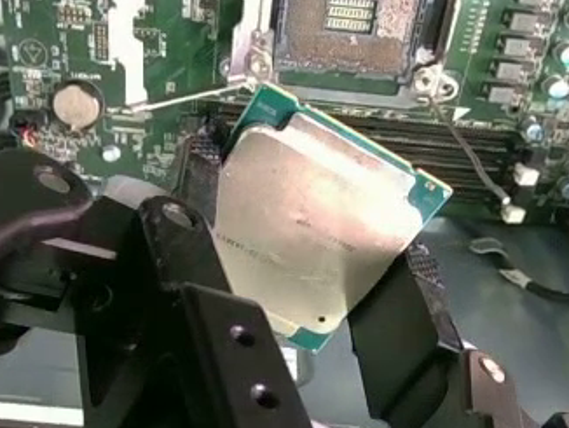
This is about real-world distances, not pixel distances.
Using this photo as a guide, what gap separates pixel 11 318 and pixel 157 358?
0.101ft

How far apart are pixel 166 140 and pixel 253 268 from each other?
178mm

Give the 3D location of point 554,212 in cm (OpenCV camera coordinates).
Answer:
(13.0, 0.0, 34.0)

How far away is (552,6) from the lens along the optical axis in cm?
28.9

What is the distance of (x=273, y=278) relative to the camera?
155mm

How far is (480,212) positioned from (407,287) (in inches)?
7.95

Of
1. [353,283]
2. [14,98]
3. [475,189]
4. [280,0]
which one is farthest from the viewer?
[475,189]

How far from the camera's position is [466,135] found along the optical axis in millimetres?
316

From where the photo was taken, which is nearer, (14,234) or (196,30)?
(14,234)

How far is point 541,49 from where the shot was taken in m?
0.298

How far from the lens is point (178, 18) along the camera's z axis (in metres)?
0.289

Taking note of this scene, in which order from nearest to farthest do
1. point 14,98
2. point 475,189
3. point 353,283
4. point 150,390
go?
point 150,390, point 353,283, point 14,98, point 475,189

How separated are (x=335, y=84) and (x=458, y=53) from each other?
52mm

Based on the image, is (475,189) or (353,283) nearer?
(353,283)

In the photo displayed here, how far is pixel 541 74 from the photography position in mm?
304

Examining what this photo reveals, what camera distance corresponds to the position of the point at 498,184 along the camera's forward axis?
1.067ft

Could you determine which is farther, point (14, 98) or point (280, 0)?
point (14, 98)

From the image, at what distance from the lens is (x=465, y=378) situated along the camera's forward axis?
118mm

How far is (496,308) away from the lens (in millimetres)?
293

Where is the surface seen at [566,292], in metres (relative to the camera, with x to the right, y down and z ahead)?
(0.120, 0.034, 0.298)

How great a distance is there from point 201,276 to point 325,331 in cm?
6.4

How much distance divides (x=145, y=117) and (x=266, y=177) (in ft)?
0.588

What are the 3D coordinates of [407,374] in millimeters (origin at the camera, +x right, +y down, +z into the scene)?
(24, 32, 136)
